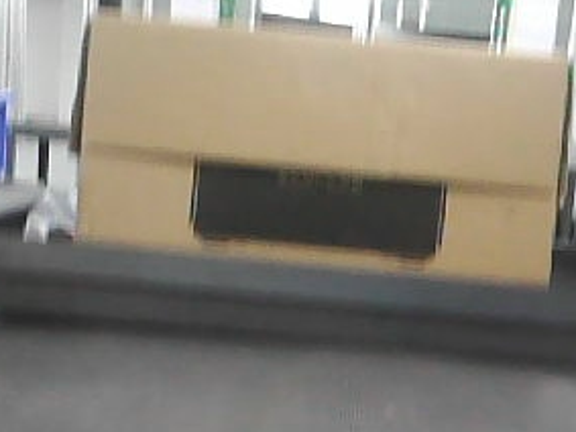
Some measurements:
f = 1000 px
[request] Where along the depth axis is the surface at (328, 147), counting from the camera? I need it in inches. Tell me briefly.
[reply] Depth: 37.4 in.
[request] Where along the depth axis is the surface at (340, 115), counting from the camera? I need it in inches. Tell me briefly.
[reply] Depth: 37.3 in.
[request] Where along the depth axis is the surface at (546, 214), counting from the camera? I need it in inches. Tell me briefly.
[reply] Depth: 37.7 in.
